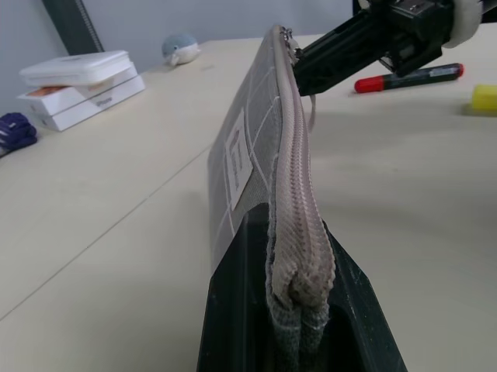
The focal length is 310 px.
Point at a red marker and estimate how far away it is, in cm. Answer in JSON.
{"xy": [447, 73], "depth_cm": 35.6}
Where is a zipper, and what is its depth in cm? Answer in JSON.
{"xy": [303, 247], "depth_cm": 6.1}
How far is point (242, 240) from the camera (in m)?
0.071
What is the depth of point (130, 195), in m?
0.302
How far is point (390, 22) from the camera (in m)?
0.195
